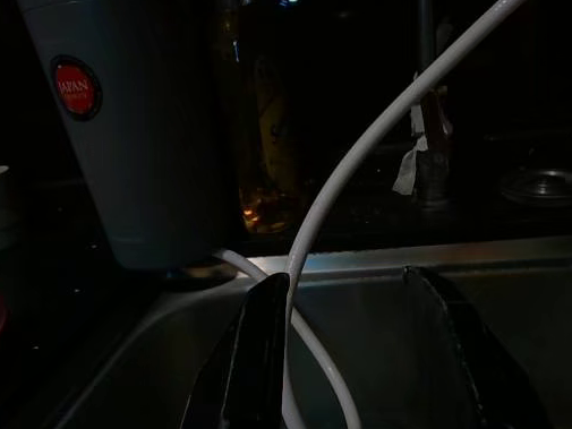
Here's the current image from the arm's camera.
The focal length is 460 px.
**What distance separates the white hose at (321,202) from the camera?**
About 291 millimeters from the camera.

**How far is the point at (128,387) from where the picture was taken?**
Estimated at 347 millimeters.

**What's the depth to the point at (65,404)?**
296 millimeters or so.

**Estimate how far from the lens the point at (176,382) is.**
Depth: 386 millimeters.

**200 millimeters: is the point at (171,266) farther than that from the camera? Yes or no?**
Yes.

